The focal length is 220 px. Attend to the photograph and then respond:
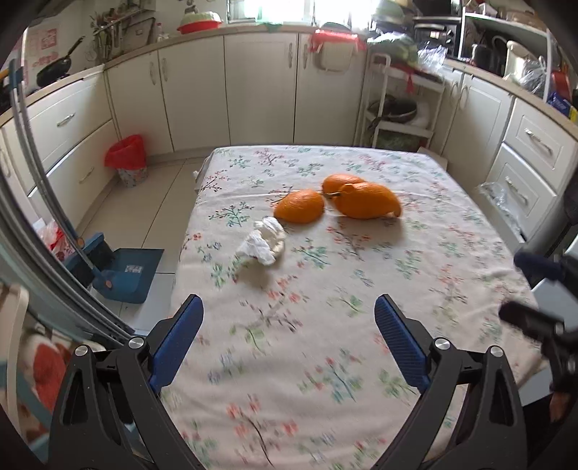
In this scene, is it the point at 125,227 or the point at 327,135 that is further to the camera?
the point at 327,135

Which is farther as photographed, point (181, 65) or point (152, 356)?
point (181, 65)

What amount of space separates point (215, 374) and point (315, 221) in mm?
203

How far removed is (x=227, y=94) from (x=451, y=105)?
1163mm

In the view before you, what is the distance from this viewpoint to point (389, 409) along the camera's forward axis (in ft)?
0.407

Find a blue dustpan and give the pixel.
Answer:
(130,269)

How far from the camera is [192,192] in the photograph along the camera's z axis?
3.340 feet

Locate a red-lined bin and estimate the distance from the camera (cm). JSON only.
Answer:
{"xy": [126, 159], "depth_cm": 91.7}

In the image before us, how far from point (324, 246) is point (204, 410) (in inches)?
7.99

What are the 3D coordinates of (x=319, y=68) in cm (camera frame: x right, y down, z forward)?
(16.4, -86.0, 90.1)

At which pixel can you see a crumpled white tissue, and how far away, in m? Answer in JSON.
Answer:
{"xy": [263, 242], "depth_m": 0.220}

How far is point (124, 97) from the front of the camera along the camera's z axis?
0.830 metres

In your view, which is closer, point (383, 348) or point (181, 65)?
point (383, 348)

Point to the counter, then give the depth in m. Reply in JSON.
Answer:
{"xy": [433, 253], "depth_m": 0.242}

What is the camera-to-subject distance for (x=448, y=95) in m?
0.732

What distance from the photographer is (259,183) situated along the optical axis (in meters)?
0.321

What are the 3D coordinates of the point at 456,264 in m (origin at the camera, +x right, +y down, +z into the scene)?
(0.221, 0.038, 0.229)

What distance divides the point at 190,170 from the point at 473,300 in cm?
133.1

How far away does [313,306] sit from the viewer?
196 millimetres

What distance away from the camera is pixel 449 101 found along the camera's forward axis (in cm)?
74.5

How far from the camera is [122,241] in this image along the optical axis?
783mm
